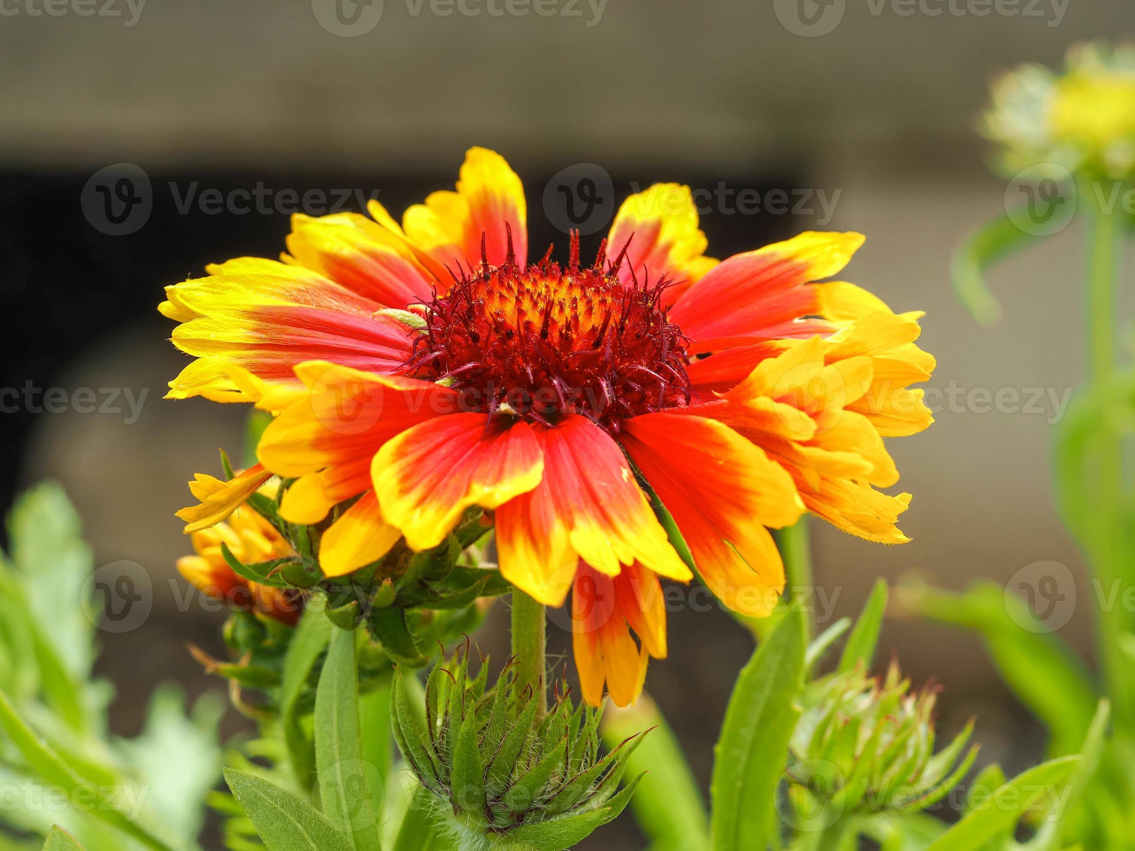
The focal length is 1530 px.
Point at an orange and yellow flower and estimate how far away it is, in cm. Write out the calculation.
Position in the image: (558, 398)
Opposite edges: (178, 341), (922, 427)
Apparent size = sqrt((922 - 178)^2 + (427 - 341)^2) = 749 px
True size ≈ 6.9 cm
Depth = focal length * true size / apparent size = 1530 * 6.9 / 749 = 14.1 cm
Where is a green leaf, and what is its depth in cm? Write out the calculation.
Position in the image: (294, 687)
Opposite edges: (301, 784), (312, 598)
Apparent size = sqrt((312 - 301)^2 + (784 - 598)^2) = 186 px
True size ≈ 1.9 cm
Depth = focal length * true size / apparent size = 1530 * 1.9 / 186 = 15.6 cm
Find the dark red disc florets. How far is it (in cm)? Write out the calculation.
Position in the image: (555, 343)
Opposite edges: (423, 331), (687, 356)
Apparent size = sqrt((687 - 423)^2 + (356 - 331)^2) = 265 px
True size ≈ 2.6 cm
Depth = focal length * true size / apparent size = 1530 * 2.6 / 265 = 15.0 cm
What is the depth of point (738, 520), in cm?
13.0
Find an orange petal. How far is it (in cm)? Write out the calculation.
Position in the image: (274, 328)
Opposite edges: (174, 330), (408, 328)
Apparent size = sqrt((408 - 174)^2 + (330 - 328)^2) = 234 px
True size ≈ 2.3 cm
Depth = focal length * true size / apparent size = 1530 * 2.3 / 234 = 15.0 cm
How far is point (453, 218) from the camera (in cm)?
17.3
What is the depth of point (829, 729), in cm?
16.4
